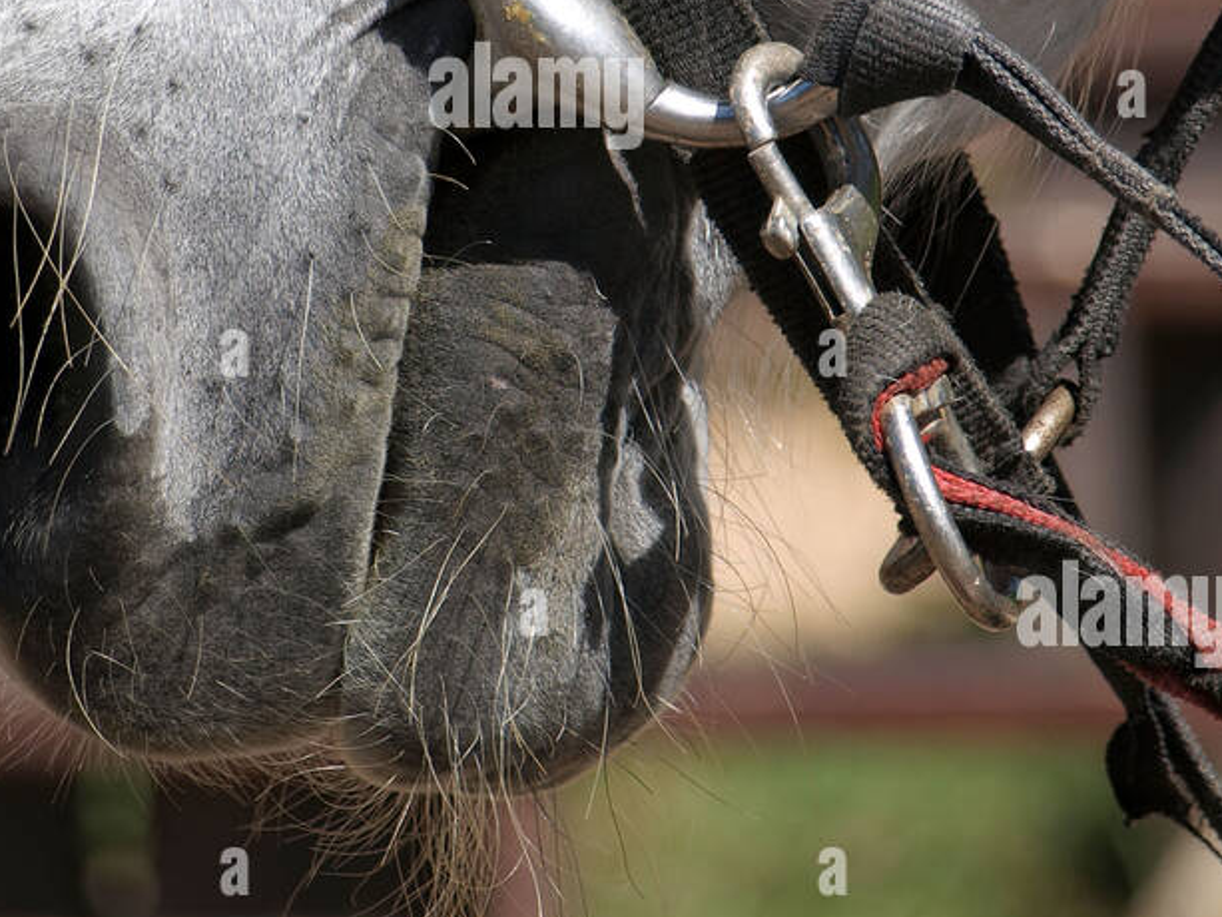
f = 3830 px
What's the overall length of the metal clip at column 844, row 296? 10.0 cm
